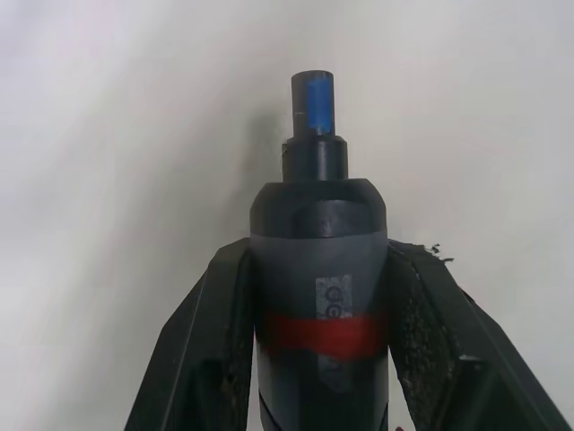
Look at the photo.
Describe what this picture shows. Two black gripper fingers hold a dark, rounded object with a narrow stepped tip in front of a plain pale surface.
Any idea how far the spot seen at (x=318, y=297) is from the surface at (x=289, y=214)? 19 mm
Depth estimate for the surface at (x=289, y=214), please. 77 mm
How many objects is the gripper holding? Just one
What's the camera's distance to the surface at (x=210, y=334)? 63 mm
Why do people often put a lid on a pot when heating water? A lid keeps the heat in, so the water boils sooner.
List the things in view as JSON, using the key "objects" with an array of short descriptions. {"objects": ["black gripper fingers", "dark cylindrical object with a narrow tip", "pale surface"]}
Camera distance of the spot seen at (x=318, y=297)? 75 mm
